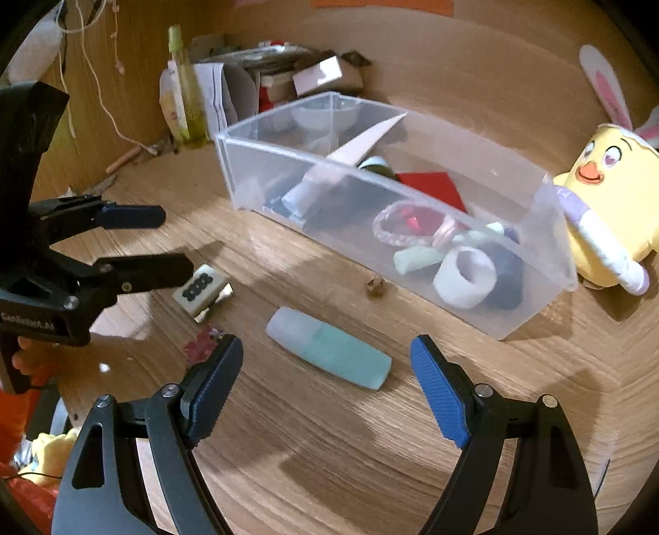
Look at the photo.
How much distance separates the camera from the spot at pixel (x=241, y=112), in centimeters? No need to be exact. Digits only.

29

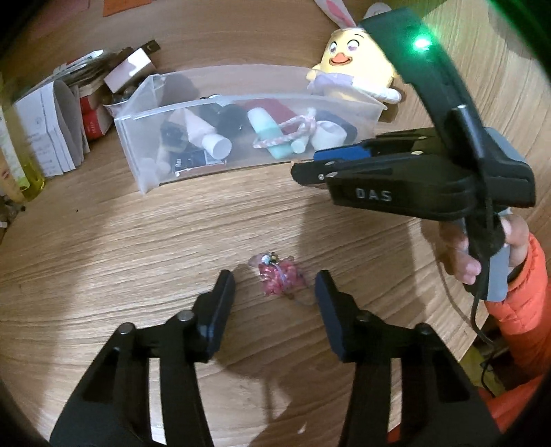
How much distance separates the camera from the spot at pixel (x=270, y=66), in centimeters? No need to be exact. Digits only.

25

